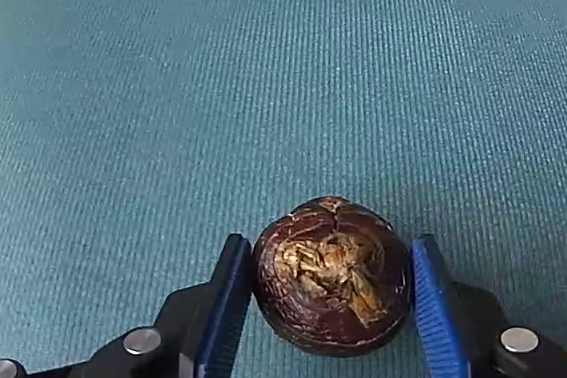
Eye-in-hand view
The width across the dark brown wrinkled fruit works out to 35 mm.
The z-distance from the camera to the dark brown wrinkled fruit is 100 mm.
